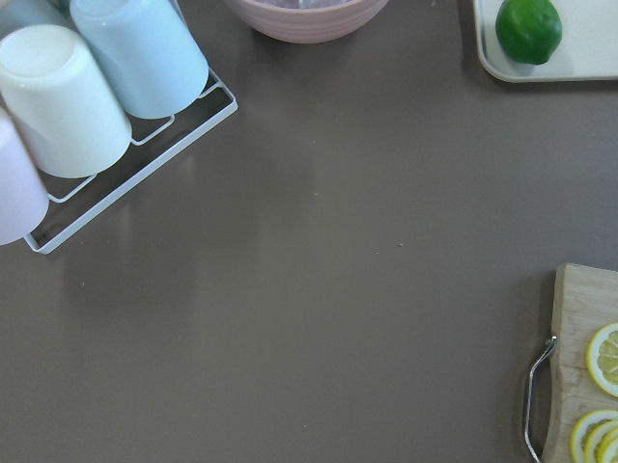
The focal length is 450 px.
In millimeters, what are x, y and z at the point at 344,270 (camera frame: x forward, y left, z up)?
(399, -31, -32)

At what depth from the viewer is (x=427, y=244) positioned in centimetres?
40.2

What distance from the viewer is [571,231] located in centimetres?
40.1

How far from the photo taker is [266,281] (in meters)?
0.398

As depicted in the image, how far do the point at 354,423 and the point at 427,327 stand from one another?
10.1 centimetres

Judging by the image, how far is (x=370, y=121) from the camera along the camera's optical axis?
43.0cm

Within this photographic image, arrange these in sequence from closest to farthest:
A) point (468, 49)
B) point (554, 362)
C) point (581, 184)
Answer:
point (554, 362)
point (581, 184)
point (468, 49)

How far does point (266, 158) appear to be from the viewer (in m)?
0.425

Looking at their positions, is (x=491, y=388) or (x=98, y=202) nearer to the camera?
(x=491, y=388)

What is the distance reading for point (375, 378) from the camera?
377 mm

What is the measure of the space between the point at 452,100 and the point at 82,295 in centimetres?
38.7

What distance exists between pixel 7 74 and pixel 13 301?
0.220 meters

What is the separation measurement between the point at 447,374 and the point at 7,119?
374 mm

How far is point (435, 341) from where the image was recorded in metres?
0.383

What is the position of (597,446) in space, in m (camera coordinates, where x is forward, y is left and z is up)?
(0.340, -0.219, -0.162)

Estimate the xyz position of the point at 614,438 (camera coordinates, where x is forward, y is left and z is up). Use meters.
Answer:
(0.337, -0.231, -0.155)

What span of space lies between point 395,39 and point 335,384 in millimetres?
336

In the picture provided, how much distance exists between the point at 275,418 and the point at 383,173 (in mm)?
235

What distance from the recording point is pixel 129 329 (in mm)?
392

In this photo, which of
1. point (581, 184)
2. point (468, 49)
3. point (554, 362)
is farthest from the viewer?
point (468, 49)

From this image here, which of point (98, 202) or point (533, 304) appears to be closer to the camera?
point (533, 304)

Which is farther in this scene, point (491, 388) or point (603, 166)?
point (603, 166)

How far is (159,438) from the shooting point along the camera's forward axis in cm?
37.1
